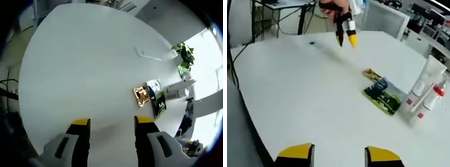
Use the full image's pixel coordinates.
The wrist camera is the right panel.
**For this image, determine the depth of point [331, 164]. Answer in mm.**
225

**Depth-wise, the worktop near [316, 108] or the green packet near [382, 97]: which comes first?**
worktop

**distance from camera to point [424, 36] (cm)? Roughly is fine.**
212

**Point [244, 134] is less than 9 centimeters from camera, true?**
nope

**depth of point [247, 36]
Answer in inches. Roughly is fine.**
56

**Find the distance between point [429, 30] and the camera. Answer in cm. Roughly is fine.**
272

